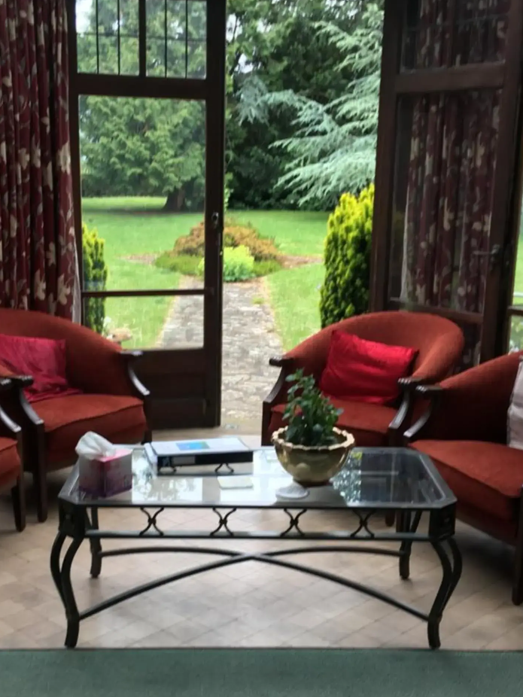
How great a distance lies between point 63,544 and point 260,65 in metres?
8.18

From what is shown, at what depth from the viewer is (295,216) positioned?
1039 cm

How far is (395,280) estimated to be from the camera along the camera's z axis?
15.5 ft

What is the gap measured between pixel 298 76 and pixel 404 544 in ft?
26.4

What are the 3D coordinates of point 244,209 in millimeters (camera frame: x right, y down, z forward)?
(-212, -1679, 10415)

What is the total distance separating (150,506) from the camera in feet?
8.93

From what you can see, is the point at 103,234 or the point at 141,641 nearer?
the point at 141,641

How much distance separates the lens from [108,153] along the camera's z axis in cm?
470

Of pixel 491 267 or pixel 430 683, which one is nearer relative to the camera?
pixel 430 683

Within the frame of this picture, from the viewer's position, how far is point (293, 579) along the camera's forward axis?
3.25 metres

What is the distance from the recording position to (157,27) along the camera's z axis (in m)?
4.64

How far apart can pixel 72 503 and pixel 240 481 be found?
0.60 m

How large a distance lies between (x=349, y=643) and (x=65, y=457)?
1.65 metres

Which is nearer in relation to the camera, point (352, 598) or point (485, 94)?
point (352, 598)

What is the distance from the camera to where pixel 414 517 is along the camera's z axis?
3.30 meters

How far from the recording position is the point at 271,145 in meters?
10.2

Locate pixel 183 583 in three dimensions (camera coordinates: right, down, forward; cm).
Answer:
(-30, 89, 321)

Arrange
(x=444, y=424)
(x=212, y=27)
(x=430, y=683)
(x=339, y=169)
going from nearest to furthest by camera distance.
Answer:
(x=430, y=683) < (x=444, y=424) < (x=212, y=27) < (x=339, y=169)

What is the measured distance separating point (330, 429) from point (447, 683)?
0.87 meters

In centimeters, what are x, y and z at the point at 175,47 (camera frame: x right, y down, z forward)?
(-47, -163, 468)

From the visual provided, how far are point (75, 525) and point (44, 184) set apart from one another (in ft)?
7.60

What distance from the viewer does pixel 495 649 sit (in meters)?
2.77

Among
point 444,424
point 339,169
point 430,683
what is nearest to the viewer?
point 430,683
